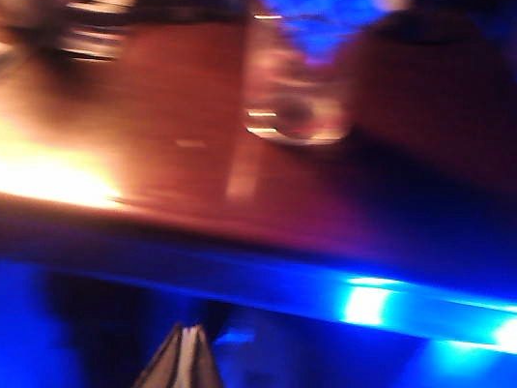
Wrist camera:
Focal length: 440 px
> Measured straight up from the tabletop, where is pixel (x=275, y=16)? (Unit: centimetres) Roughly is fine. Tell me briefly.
Relative to the tabletop, the height of pixel (x=275, y=16) is 9 cm.
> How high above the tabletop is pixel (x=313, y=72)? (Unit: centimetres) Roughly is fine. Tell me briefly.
Pixel (x=313, y=72) is 6 cm above the tabletop.
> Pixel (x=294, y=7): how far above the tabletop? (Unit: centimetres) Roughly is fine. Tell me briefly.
Measured up from the tabletop, pixel (x=294, y=7) is at 10 cm.
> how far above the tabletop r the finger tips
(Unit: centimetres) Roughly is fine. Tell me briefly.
To bring its tips level with the tabletop, the hand must descend 11 cm.
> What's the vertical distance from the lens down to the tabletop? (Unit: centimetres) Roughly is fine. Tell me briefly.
The lens's height over the tabletop is 20 cm.
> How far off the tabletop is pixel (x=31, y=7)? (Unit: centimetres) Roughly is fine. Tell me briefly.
Measured up from the tabletop, pixel (x=31, y=7) is at 2 cm.
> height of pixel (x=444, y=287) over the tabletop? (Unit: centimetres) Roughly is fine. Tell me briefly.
Relative to the tabletop, the height of pixel (x=444, y=287) is 0 cm.
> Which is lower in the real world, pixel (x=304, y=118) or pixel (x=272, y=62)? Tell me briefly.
Of pixel (x=304, y=118) and pixel (x=272, y=62), pixel (x=304, y=118) is lower.
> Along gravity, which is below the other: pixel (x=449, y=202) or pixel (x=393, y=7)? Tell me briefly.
The one that's lower is pixel (x=449, y=202).
